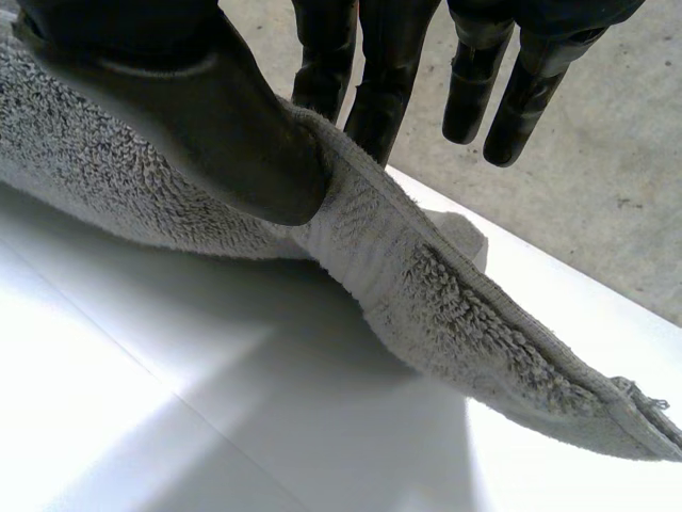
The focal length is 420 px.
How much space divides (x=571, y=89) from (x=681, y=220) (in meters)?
0.214

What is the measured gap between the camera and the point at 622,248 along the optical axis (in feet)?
1.822

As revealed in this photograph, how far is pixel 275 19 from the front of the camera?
0.697 meters

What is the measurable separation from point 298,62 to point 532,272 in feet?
1.613

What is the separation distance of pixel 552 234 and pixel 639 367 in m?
0.213

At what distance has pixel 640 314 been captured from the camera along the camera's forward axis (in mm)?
539

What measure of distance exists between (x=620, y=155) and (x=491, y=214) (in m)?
0.174

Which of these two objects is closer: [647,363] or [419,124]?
[647,363]

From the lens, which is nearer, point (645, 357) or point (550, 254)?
point (645, 357)

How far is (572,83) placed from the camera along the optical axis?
1.750ft

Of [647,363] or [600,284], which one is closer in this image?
[647,363]

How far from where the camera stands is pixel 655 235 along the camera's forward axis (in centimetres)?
53.5

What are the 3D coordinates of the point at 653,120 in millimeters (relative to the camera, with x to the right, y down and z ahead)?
(385, -162, 506)

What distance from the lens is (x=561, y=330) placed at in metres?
0.447

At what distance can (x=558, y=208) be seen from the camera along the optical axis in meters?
0.578

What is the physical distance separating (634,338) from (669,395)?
0.080 metres

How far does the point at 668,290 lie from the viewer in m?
0.543

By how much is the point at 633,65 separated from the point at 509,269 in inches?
11.27

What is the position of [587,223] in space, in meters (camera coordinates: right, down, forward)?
(0.340, -0.040, 0.566)

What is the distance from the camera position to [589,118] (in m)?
0.535

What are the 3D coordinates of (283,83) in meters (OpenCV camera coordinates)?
(-0.092, -0.290, 0.720)
